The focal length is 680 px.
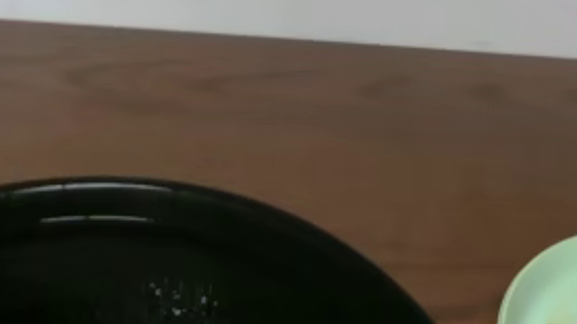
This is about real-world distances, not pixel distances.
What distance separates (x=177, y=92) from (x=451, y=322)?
28.2cm

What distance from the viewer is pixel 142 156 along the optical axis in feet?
1.445

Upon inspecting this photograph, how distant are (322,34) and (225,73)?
4.18 inches

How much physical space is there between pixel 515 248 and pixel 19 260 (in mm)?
265

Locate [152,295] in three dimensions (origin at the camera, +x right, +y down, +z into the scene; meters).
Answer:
(-0.066, 0.065, 0.332)

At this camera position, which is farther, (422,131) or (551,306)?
(422,131)

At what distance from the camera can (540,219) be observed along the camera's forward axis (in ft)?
1.305

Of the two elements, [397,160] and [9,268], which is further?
[397,160]

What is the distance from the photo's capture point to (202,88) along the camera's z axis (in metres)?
0.524

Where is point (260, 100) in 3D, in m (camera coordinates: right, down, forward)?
(-0.021, -0.047, 0.510)

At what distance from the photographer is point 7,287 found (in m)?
0.335

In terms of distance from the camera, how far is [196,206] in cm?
37.2

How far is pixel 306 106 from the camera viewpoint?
19.78 inches

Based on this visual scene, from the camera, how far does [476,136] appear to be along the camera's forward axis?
1.556 feet

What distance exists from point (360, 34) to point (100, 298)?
1.161ft

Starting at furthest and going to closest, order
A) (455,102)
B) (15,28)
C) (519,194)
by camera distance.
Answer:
(15,28)
(455,102)
(519,194)

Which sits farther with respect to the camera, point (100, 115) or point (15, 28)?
point (15, 28)

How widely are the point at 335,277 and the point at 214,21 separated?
1.112 feet

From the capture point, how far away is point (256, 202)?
37.4 cm

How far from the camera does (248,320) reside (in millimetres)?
319

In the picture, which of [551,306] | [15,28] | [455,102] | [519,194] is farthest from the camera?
[15,28]

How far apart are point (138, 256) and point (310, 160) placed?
13.8cm

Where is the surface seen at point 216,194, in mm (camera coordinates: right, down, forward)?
(-39, 17, 377)
